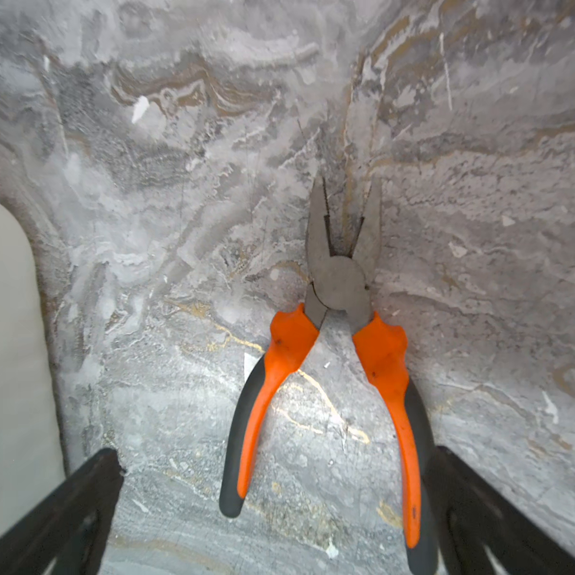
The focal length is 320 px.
Is the gripper lined up with the pliers at [340, 288] to within 0.02 meters? No.
fingertips to the pliers at [340, 288], forward component along the tool axis only in meters? 0.05 meters.
